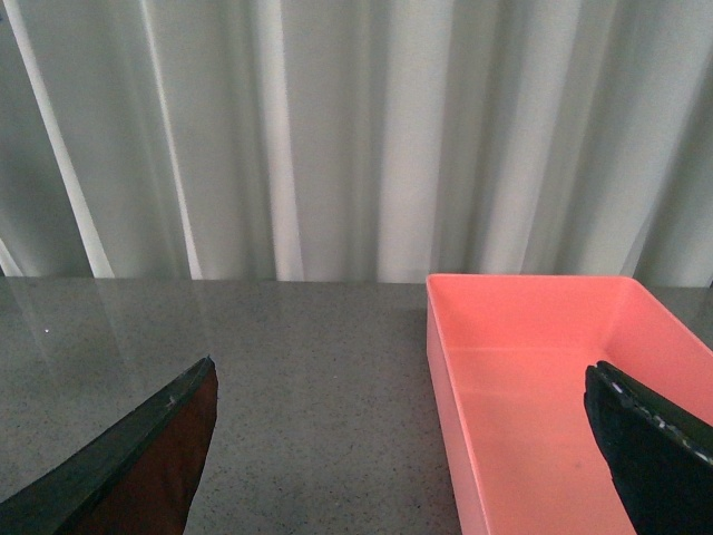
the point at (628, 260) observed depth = 66.5 centimetres
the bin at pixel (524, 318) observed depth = 54.1 centimetres
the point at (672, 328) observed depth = 44.6 centimetres
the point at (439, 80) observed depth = 55.7 centimetres
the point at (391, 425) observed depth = 45.7 centimetres
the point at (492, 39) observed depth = 55.7 centimetres
